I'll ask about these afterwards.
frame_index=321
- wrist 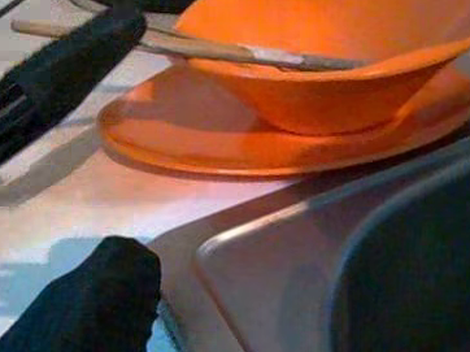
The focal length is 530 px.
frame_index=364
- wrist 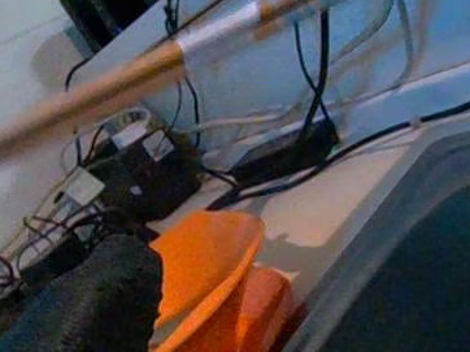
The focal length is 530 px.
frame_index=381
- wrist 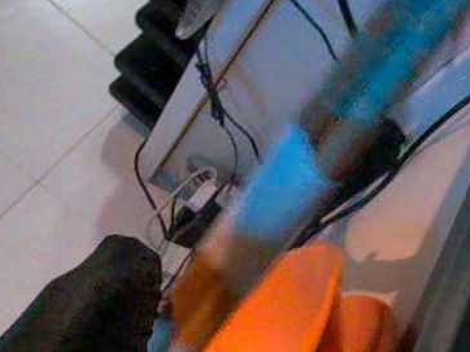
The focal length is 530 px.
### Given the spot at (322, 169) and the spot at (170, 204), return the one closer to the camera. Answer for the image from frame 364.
spot at (322, 169)

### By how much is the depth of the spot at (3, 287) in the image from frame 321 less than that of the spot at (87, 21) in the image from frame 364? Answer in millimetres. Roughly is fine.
616

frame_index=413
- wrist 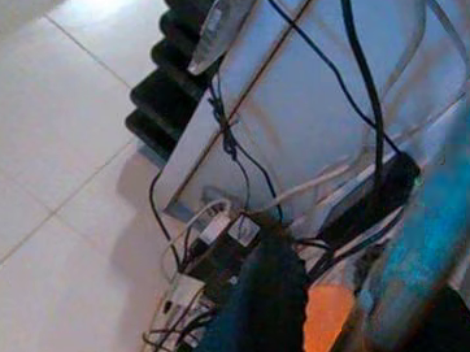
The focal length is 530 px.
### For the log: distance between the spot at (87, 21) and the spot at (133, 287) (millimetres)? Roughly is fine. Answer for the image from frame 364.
842

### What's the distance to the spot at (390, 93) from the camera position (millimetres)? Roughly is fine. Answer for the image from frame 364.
514

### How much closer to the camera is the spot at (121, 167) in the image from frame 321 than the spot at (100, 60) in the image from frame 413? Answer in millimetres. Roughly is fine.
689

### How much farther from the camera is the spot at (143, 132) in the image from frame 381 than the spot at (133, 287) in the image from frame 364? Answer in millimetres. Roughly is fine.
877

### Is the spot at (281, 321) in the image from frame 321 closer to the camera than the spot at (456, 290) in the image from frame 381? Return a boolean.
true

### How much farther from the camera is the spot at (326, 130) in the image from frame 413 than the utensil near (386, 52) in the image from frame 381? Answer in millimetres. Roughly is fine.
480

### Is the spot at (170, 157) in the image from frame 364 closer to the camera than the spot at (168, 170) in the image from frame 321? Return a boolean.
false

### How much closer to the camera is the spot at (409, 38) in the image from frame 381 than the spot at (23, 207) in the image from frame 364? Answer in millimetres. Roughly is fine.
777

